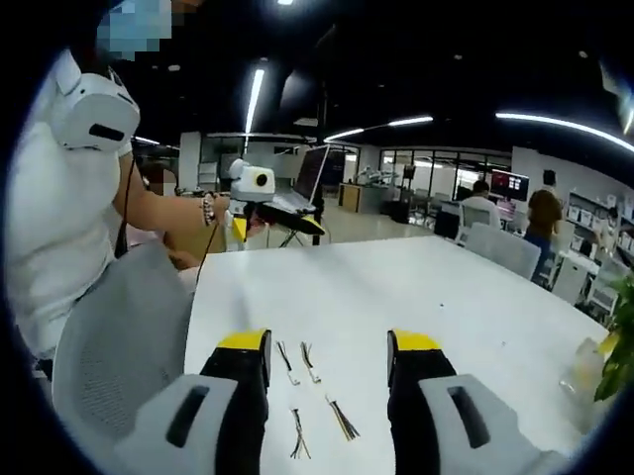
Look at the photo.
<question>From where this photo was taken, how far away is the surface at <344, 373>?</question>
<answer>0.286 metres from the camera.</answer>
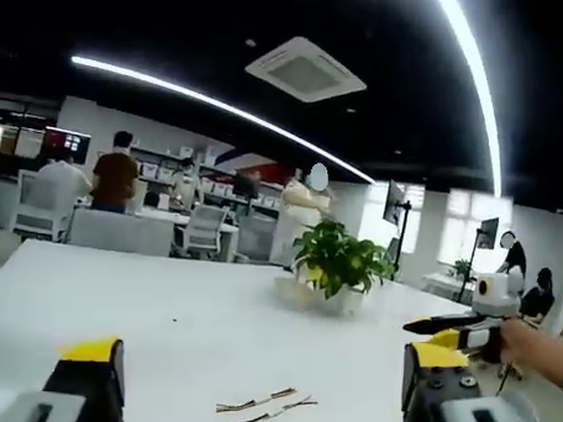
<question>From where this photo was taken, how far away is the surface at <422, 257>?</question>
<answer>4.993 metres from the camera.</answer>
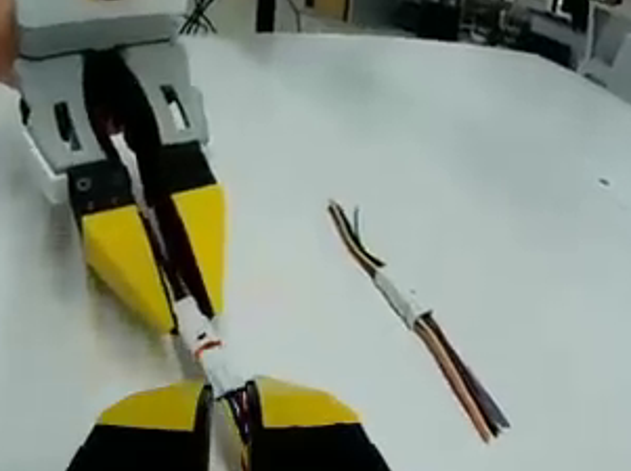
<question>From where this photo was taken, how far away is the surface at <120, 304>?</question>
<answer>0.181 metres from the camera.</answer>
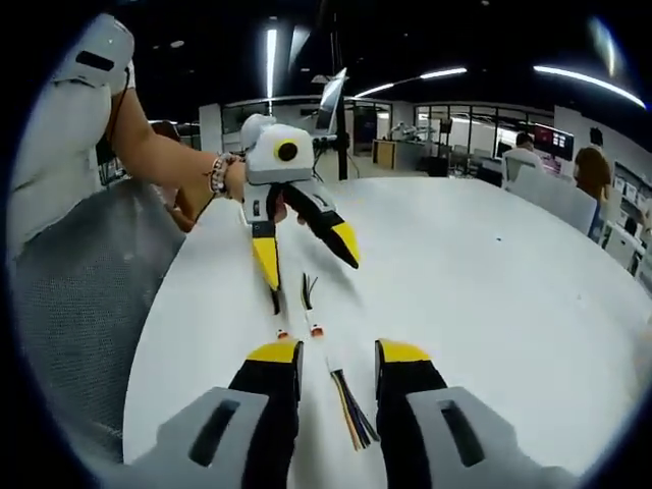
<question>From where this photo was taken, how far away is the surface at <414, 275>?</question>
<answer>0.259 metres from the camera.</answer>
